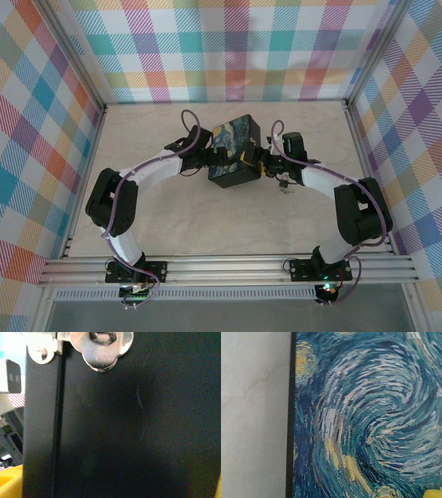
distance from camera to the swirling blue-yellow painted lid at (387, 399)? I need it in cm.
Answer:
10.5 cm.
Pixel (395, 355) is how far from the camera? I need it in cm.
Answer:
10.7 cm.
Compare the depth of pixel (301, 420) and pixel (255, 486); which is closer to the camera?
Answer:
Pixel (301, 420).
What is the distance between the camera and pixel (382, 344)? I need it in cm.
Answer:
10.8 cm.
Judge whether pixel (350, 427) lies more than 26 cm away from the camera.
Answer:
No.
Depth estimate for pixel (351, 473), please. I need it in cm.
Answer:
10.2 cm.
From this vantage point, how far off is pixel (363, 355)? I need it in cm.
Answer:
10.8 cm.
